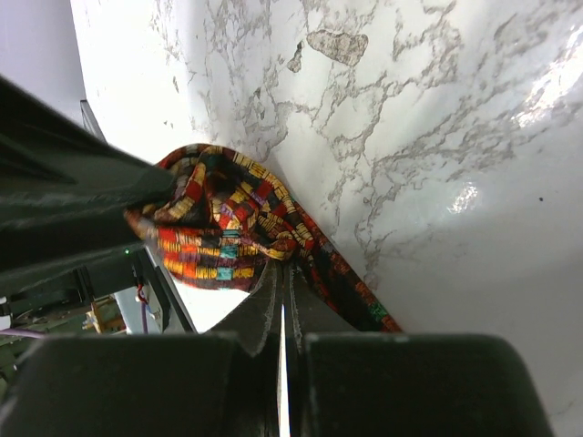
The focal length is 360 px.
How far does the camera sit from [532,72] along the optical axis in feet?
0.228

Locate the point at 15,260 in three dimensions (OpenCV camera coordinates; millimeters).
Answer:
(-101, 15, 130)

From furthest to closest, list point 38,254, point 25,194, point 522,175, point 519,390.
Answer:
1. point 38,254
2. point 25,194
3. point 522,175
4. point 519,390

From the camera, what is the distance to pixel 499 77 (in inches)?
2.93

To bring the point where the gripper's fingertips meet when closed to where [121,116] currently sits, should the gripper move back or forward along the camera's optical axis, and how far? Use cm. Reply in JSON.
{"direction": "forward", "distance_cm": 22.2}

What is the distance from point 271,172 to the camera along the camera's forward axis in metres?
0.158

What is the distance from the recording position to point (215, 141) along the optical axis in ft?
0.649

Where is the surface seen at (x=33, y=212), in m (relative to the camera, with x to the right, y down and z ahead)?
(-0.086, -0.002, 0.118)

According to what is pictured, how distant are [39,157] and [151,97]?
166mm

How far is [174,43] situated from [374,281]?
0.183 metres

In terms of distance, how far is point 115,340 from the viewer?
3.4cm

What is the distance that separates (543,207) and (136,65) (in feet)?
0.983

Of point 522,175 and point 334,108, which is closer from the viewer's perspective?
point 522,175

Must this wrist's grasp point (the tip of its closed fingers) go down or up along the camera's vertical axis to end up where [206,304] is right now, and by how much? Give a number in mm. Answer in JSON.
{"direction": "down", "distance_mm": 50}

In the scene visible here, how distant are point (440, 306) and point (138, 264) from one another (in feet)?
1.380

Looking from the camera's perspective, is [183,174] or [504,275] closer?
[504,275]

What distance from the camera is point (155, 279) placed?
1.400ft

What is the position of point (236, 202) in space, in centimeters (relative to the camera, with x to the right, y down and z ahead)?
(-2.2, -0.7, 15.0)

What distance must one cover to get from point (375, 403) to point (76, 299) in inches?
17.97

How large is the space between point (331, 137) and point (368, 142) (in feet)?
0.055

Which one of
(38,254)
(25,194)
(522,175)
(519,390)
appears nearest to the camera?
(519,390)

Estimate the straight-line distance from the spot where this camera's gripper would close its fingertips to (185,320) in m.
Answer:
0.264

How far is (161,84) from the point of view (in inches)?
9.66

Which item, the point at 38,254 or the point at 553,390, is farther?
the point at 38,254

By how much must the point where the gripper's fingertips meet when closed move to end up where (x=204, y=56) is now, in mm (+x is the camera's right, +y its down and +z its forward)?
(-42, -105, 34)

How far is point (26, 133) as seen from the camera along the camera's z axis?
0.133 metres

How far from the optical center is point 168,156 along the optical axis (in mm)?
157
